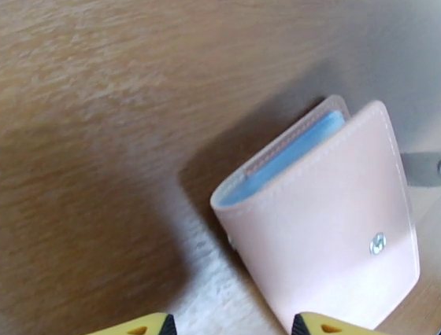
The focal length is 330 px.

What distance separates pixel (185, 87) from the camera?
Approx. 0.104 m.
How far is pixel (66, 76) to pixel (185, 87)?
Approx. 0.038 m.
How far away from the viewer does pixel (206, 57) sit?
Approx. 0.107 m.
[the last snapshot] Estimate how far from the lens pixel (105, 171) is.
Approx. 0.094 m.
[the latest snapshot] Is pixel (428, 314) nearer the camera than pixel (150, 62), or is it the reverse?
Pixel (150, 62).
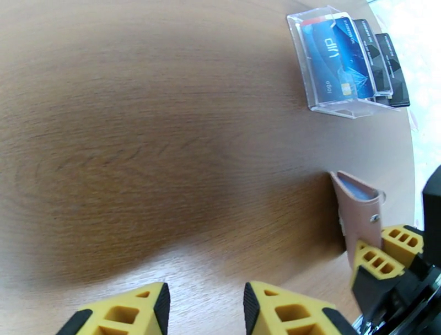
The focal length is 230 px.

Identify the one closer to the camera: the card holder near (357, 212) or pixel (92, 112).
Pixel (92, 112).
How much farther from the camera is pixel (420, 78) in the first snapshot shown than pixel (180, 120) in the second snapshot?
0.045 m.
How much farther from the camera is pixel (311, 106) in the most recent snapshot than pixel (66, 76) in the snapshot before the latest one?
0.099 m.
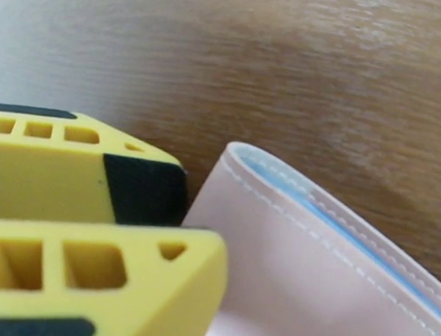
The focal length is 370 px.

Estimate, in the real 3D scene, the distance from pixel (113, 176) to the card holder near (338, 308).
Approx. 0.058 m.
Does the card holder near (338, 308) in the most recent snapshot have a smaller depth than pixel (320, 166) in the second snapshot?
Yes.
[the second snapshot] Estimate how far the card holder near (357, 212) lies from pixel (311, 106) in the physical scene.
Approx. 0.099 m.
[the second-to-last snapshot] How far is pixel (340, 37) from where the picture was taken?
Approx. 0.158 m.
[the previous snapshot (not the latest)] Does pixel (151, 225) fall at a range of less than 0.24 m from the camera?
Yes.
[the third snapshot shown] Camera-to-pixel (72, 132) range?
Approx. 0.084 m.
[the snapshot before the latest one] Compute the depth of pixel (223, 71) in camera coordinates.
Approx. 0.147 m.
